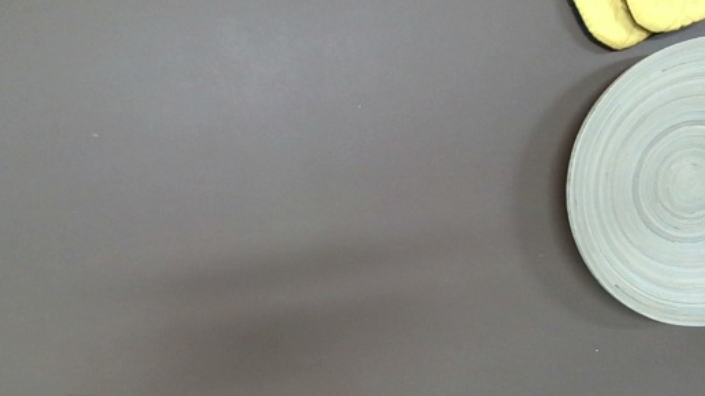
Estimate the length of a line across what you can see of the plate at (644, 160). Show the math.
Physical span ≈ 26.8 cm
Edges: (642, 60), (642, 313)
Span in the image = 313 − 60 = 253 px
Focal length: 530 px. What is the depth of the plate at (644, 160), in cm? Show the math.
Distance from the camera = focal length × physical span / span in the image = 530 × 26.8 / 253 = 56.1 cm
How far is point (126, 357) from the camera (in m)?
0.587
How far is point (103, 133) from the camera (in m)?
0.555
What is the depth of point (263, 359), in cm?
58.9
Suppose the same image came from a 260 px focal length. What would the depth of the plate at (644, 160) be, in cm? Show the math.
Distance from the camera = focal length × physical span / span in the image = 260 × 26.8 / 253 = 27.5 cm
